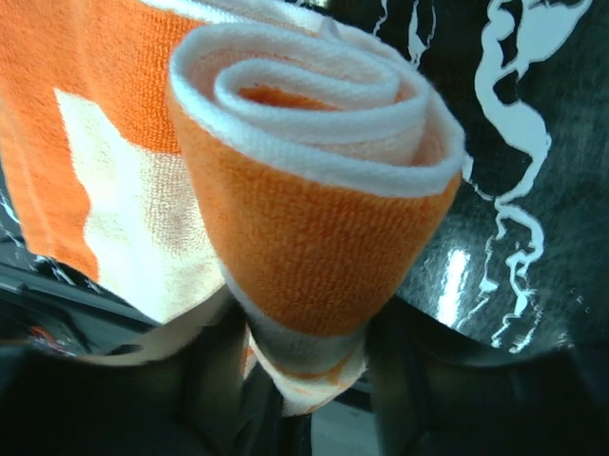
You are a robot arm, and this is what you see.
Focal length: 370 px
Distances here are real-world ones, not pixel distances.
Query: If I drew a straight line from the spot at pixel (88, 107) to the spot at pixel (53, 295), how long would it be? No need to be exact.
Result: 12in or so.
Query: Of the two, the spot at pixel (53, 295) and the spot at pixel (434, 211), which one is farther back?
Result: Farther: the spot at pixel (53, 295)
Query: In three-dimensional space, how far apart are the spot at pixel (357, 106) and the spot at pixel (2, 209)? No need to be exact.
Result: About 13in.
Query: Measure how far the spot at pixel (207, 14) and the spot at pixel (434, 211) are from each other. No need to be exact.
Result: Around 3in.
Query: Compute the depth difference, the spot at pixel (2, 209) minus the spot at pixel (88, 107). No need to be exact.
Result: It's 6in farther away.
